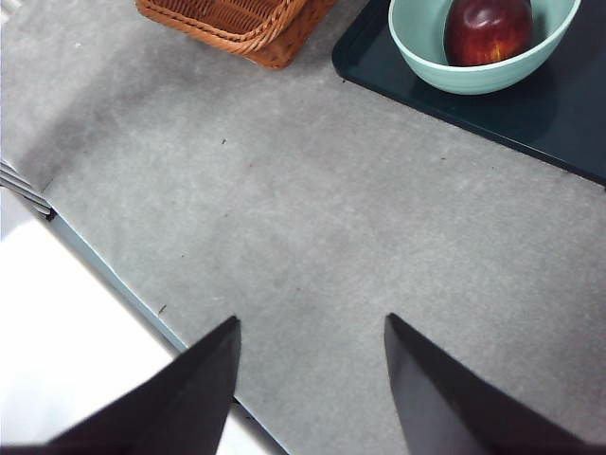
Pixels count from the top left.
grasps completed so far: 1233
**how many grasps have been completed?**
1233 grasps have been completed.

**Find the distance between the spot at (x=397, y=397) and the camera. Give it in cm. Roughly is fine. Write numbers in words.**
eleven centimetres

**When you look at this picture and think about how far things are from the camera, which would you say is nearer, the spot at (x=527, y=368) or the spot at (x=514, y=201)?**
the spot at (x=527, y=368)

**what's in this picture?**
A dark gripper's two fingers reach over a grey surface, with a dark red fruit in a pale green bowl on a black tray and part of a brown wicker basket at the top.

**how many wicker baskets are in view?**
There is one wicker basket, partly in view.

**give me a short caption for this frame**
Gripper over a grey tabletop

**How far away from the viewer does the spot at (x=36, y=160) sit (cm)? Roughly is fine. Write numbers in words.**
forty-eight centimetres

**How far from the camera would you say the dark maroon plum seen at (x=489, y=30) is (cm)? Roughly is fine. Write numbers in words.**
twenty-eight centimetres

